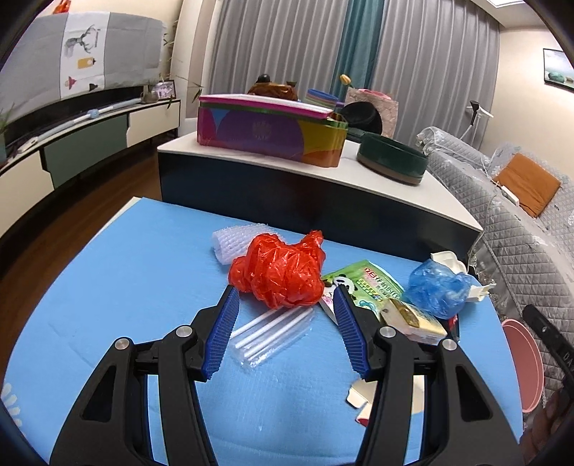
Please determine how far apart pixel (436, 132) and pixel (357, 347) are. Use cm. Roughly 181.6 cm in a straight line.
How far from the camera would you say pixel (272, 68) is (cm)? Close to 161.5 cm.
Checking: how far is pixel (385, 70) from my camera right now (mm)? That's 1458 mm.
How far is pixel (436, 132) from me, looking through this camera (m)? The depth is 1.262 m.
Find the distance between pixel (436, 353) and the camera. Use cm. Estimated at 6.2 cm.
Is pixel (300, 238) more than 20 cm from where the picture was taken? Yes.
